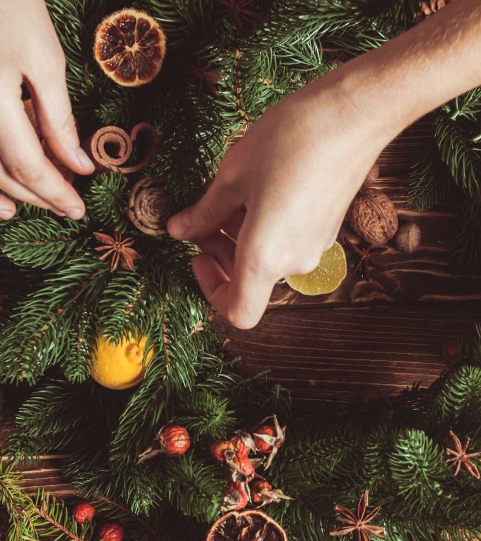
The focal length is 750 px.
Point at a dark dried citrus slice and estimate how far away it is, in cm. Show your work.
Pixel: (130, 47)
Edge pixels: (121, 9), (138, 86)
Size in the image = sqrt((138 - 121)^2 + (86 - 9)^2) = 79 px
Actual size ≈ 5.2 cm
Distance from the camera = focal length * actual size / size in the image = 750 * 5.2 / 79 = 49.4 cm
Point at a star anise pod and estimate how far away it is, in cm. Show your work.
Pixel: (117, 250)
Edge pixels: (94, 232), (135, 268)
Size in the image = sqrt((135 - 94)^2 + (268 - 232)^2) = 55 px
Actual size ≈ 3.7 cm
Distance from the camera = focal length * actual size / size in the image = 750 * 3.7 / 55 = 50.5 cm
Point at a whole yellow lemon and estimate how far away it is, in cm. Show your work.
Pixel: (120, 362)
Edge pixels: (91, 375), (153, 349)
Size in the image = sqrt((153 - 91)^2 + (375 - 349)^2) = 67 px
Actual size ≈ 4.7 cm
Distance from the camera = focal length * actual size / size in the image = 750 * 4.7 / 67 = 52.6 cm
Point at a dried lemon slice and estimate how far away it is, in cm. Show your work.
Pixel: (322, 274)
Edge pixels: (296, 290), (345, 257)
Size in the image = sqrt((345 - 296)^2 + (290 - 257)^2) = 59 px
Actual size ≈ 5.1 cm
Distance from the camera = focal length * actual size / size in the image = 750 * 5.1 / 59 = 64.8 cm
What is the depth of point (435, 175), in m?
0.64
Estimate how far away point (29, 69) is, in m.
0.48
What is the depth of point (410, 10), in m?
0.52
